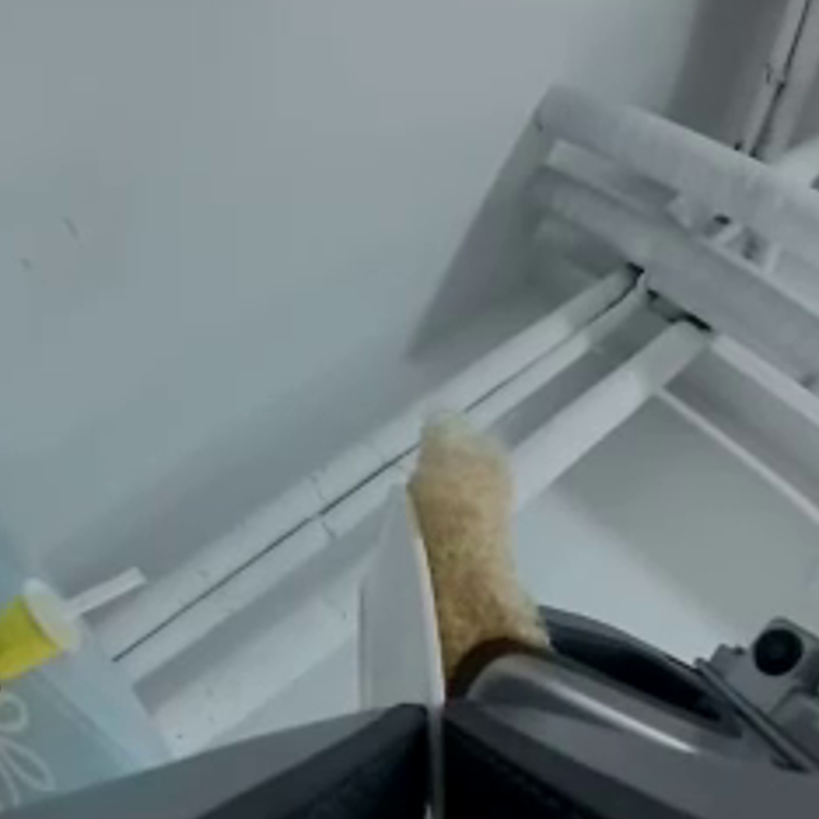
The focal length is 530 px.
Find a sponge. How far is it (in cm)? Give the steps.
Location: (463, 484)
Edge pixels: (427, 561), (512, 542)
Apparent size = sqrt((512 - 427)^2 + (561 - 542)^2) = 87 px
Actual size: about 2.1 cm
Distance from the camera = focal length * actual size / apparent size = 530 * 2.1 / 87 = 12.8 cm
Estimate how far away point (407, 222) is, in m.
1.016
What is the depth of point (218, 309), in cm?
85.4
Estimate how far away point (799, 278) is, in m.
1.024
